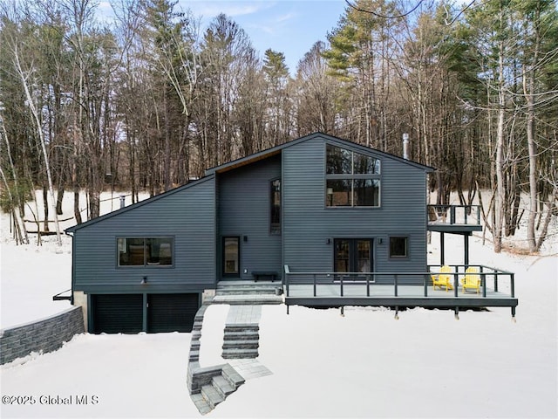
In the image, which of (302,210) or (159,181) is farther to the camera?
(159,181)

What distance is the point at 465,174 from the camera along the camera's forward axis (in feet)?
85.1

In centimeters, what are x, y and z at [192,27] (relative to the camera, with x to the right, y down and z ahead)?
(-505, -1057, 1845)

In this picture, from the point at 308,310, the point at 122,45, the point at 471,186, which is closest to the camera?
the point at 308,310

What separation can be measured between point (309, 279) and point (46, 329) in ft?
24.3

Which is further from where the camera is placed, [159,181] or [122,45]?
[159,181]

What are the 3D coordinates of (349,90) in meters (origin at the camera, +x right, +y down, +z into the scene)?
(4.28, -7.26, 19.36)

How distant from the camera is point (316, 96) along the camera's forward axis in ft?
69.2

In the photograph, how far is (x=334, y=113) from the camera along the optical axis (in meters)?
21.0

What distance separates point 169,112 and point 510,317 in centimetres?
1915

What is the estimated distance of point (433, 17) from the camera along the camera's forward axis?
16188 millimetres

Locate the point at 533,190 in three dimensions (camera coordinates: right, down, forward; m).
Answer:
(11.32, -0.83, 14.12)

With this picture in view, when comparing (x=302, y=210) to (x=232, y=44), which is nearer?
(x=302, y=210)

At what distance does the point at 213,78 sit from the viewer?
19.4 meters

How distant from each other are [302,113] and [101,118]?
547 inches

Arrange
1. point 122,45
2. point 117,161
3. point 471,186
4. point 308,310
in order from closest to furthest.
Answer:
1. point 308,310
2. point 122,45
3. point 471,186
4. point 117,161

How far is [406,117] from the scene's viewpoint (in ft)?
65.4

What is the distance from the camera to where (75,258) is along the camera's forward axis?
9.66m

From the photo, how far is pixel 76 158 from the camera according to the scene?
739 inches

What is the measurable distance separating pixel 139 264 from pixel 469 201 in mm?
22212

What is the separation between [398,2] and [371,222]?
44.0 ft

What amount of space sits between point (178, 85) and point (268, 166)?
10500 millimetres

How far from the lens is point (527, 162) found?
57.3ft
